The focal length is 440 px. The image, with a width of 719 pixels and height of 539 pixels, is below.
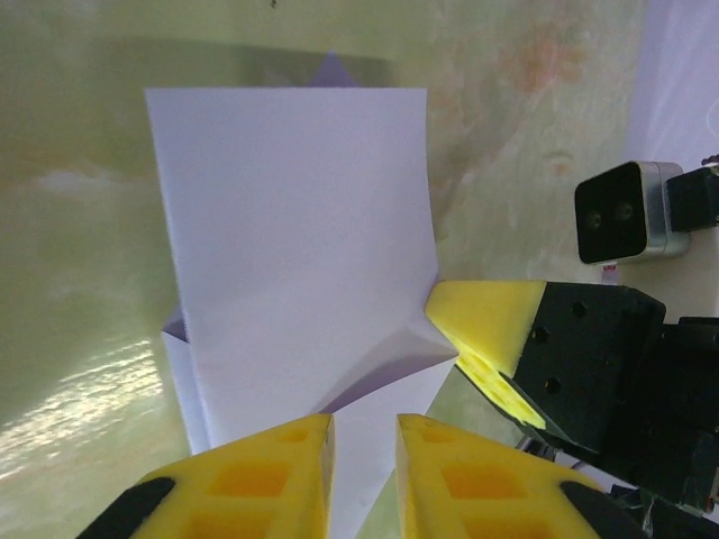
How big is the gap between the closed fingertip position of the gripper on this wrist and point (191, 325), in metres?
0.053

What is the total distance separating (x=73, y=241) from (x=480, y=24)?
0.197m

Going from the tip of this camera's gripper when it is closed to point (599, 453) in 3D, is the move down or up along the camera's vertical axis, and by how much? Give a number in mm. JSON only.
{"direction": "down", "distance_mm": 32}

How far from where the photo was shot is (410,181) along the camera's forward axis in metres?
0.172

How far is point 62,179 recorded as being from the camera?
0.293 feet

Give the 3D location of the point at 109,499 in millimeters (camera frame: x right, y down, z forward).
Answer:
(-63, 58, 110)

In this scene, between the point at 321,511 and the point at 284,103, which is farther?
the point at 284,103

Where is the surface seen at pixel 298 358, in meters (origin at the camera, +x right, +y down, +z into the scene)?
(-0.020, 0.029, 0.144)

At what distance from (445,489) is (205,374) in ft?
0.271

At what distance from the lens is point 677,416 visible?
136 millimetres

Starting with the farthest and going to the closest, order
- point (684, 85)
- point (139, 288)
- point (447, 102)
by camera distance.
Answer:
point (684, 85) > point (447, 102) > point (139, 288)

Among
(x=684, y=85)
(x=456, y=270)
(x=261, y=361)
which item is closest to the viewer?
(x=261, y=361)

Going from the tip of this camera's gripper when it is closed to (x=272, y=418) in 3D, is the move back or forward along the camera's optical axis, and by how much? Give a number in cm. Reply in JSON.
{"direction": "forward", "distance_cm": 4.5}

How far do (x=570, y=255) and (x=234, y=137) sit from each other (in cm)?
38.2

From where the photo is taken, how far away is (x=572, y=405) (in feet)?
0.478

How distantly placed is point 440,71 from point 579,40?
0.664 feet

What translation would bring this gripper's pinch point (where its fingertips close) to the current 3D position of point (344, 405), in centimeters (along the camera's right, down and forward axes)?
(-0.7, 1.9, 6.3)

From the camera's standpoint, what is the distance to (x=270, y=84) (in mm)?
123

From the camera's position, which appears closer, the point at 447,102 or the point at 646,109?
the point at 447,102

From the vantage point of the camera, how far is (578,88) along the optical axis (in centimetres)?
34.1

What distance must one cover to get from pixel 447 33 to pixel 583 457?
17.5 cm

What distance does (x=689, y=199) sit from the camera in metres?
0.173

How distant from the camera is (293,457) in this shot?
0.231 ft

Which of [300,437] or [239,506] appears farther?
[300,437]

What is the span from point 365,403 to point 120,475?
0.083m

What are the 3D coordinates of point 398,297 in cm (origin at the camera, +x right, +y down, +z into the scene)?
(1.5, 1.1, 17.1)

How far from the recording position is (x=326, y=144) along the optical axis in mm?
138
